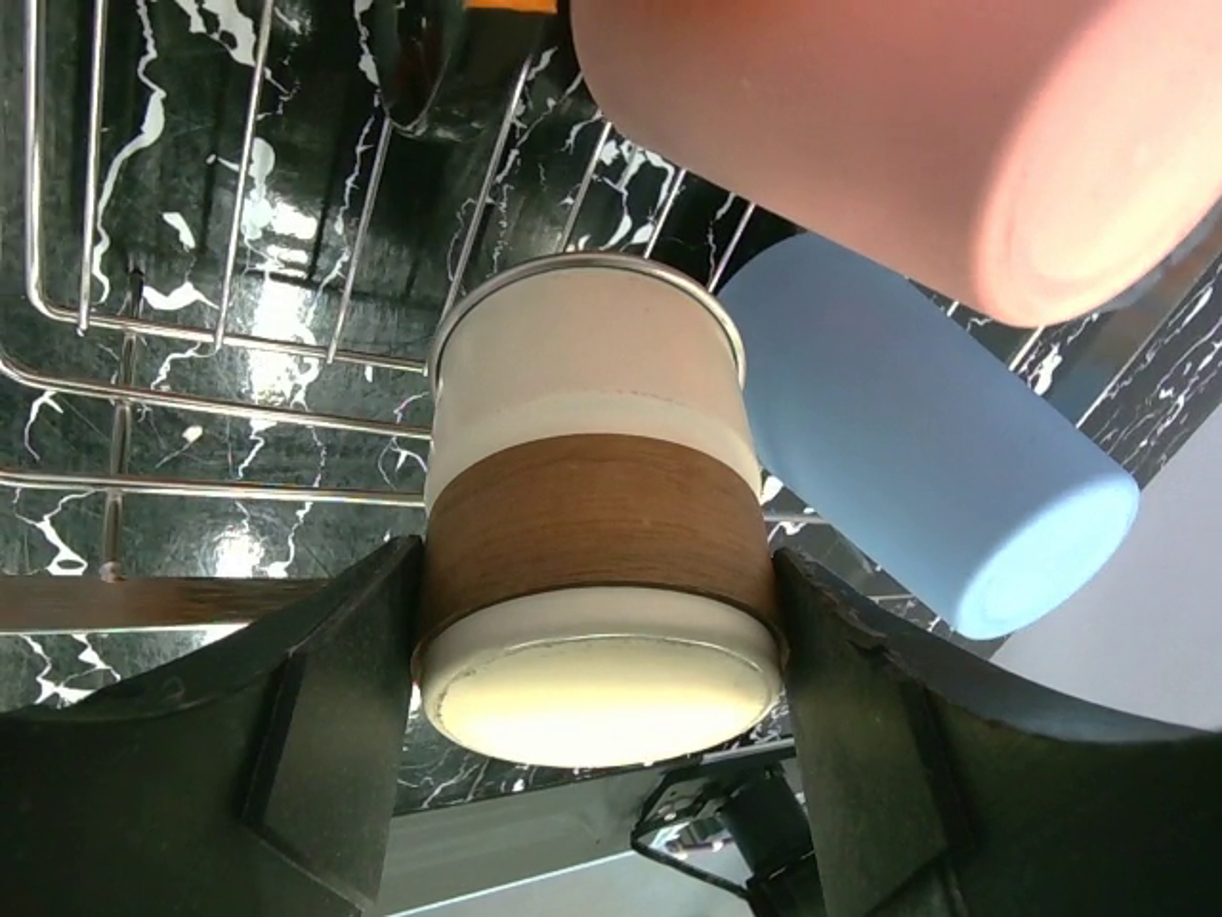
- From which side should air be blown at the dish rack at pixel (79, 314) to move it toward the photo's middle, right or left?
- Left
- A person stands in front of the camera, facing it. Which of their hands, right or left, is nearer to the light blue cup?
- Left
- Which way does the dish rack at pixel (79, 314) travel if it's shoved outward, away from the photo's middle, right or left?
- Left
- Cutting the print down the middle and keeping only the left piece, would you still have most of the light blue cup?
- No
